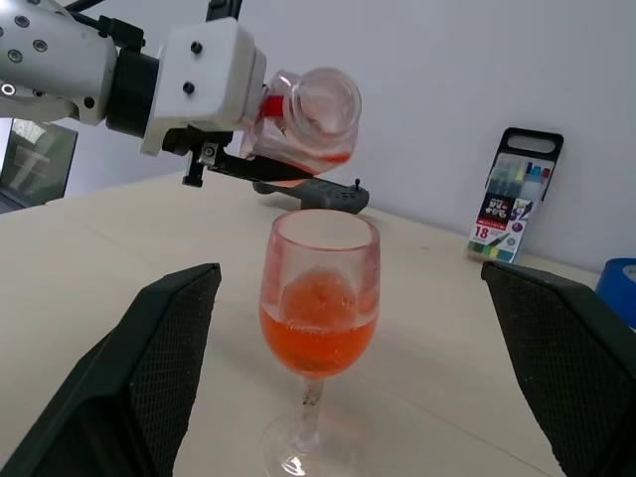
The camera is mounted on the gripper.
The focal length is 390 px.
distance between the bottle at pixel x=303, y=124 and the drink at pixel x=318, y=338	11.5cm
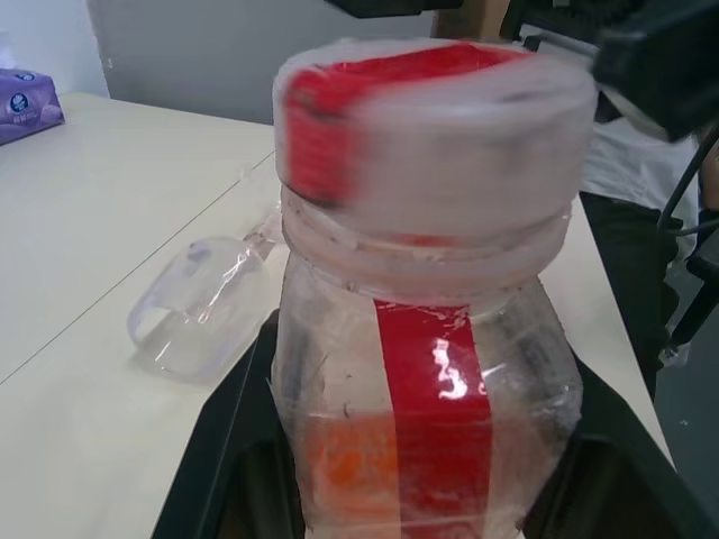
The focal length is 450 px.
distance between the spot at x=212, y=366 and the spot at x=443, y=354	24.7cm
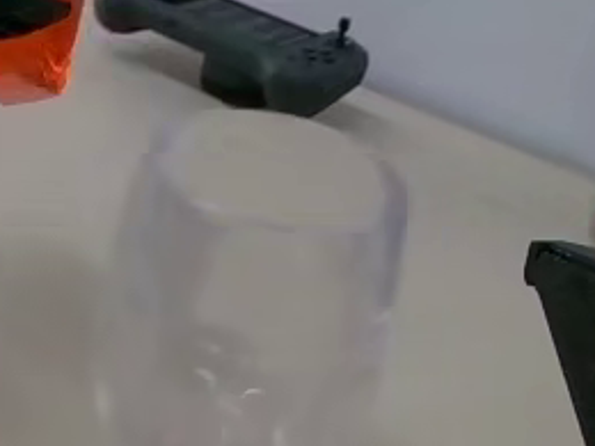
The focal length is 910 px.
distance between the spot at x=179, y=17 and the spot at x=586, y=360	58.0cm
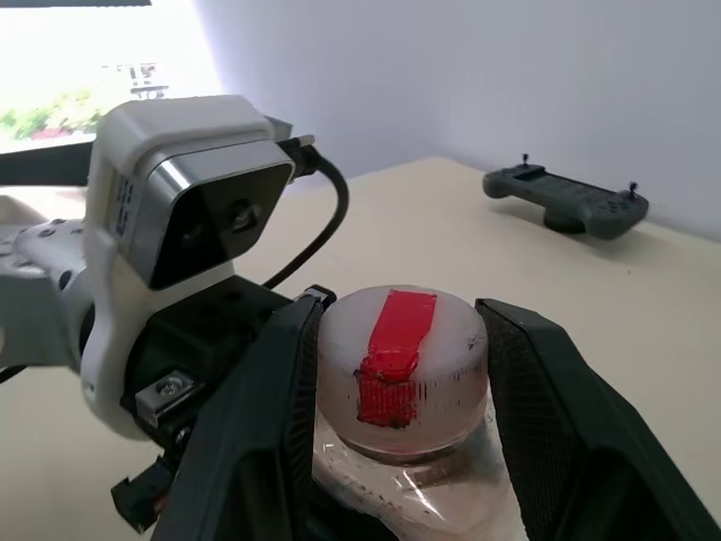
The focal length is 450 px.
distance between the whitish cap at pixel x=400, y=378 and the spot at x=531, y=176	61.0cm
